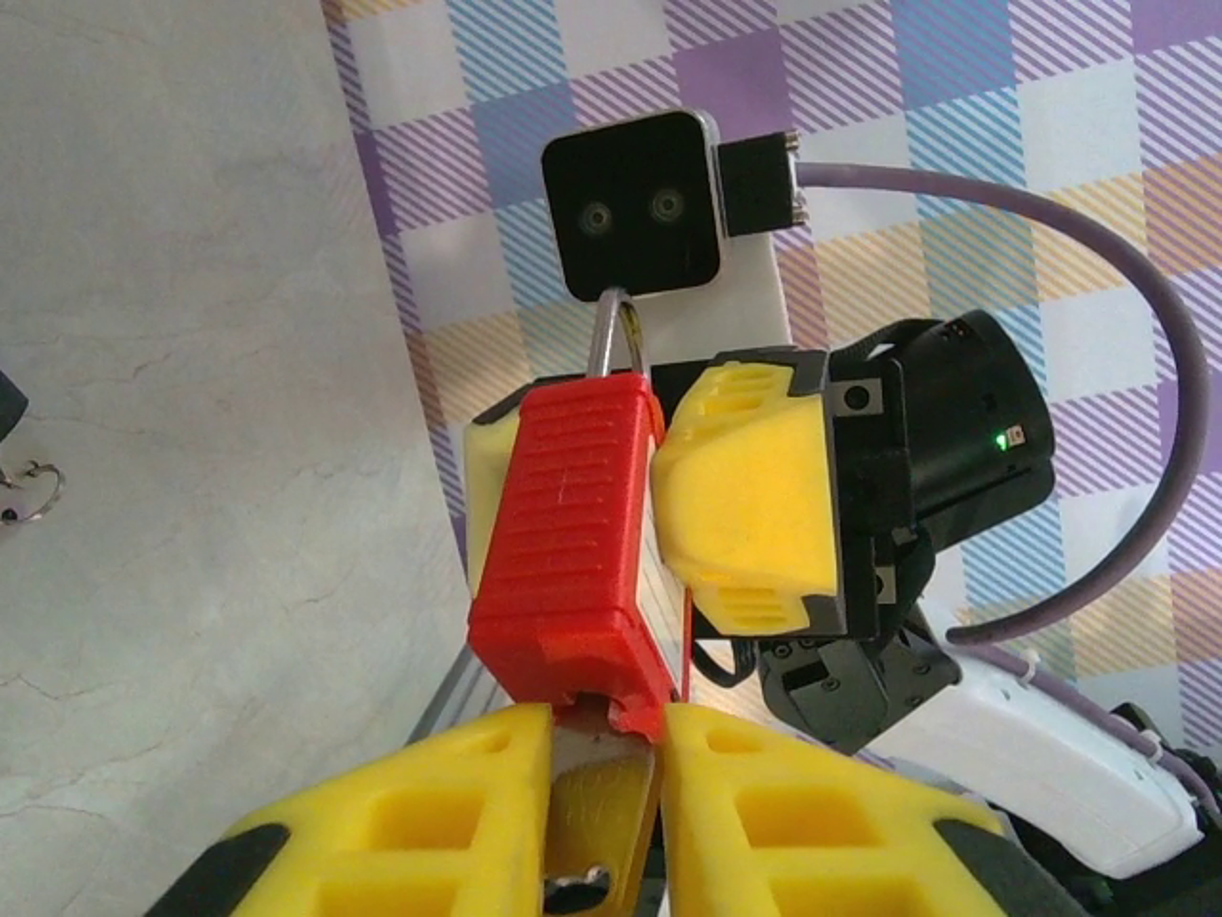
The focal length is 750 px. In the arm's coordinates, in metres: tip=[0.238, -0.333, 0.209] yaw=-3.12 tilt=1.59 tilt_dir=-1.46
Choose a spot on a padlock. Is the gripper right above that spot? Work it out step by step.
Padlock: pixel (579, 610)
Spot straight below the gripper: (606, 745)
Error right in the picture ~ -0.019 m
Error up in the picture ~ 0.001 m
Picture right, in the arm's axes = (cos(yaw), sin(yaw)) = (cos(-3.12), sin(-3.12)) = (-1.000, -0.022)
Picture up, in the arm's axes = (-sin(yaw), cos(yaw)) = (0.022, -1.000)
Move = error right * picture right + error up * picture up = -0.019 * (-1.000, -0.022) + 0.001 * (0.022, -1.000) = (0.019, -0.001) m
Goal = tip + move = (0.238, -0.333) + (0.019, -0.001) = (0.257, -0.334) m
Distance to move = sqrt(0.019**2 + (-0.001)**2) = 0.019 m
Lined up (within 0.02 m)? 0.019 < 0.02, so yes
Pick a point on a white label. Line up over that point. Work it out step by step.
White label: pixel (659, 591)
Spot straight below the gripper: (606, 745)
Error right in the picture ~ -0.010 m (measured parallel to the ground, though from here the point appears right of the landing spot)
Error up in the picture ~ 0.017 m
Picture right, in the arm's axes = (cos(yaw), sin(yaw)) = (cos(-3.12), sin(-3.12)) = (-1.000, -0.022)
Picture up, in the arm's axes = (-sin(yaw), cos(yaw)) = (0.022, -1.000)
Move = error right * picture right + error up * picture up = -0.010 * (-1.000, -0.022) + 0.017 * (0.022, -1.000) = (0.010, -0.017) m
Goal = tip + move = (0.238, -0.333) + (0.010, -0.017) = (0.248, -0.350) m
Distance to move = sqrt(0.010**2 + (-0.017)**2) = 0.01972 m
Lined up before the move (within 0.02 m)? 0.01972 < 0.02, so yes
